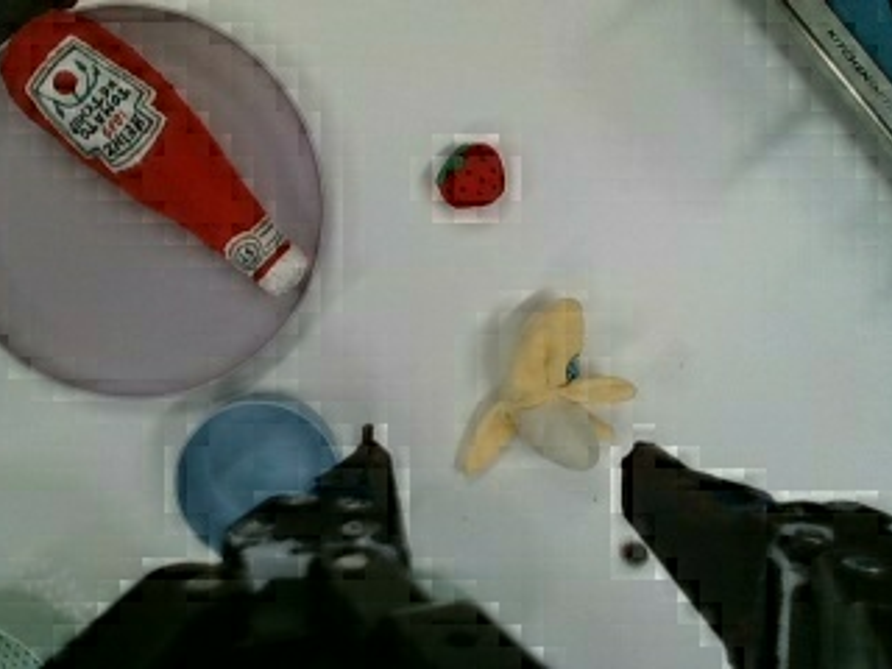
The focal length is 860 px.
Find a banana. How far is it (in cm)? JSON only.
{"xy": [547, 388], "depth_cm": 56.3}
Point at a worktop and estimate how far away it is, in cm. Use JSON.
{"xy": [717, 252], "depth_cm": 57.8}
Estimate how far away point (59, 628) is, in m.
0.564
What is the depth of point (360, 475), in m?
0.145
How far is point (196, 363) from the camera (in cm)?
56.2
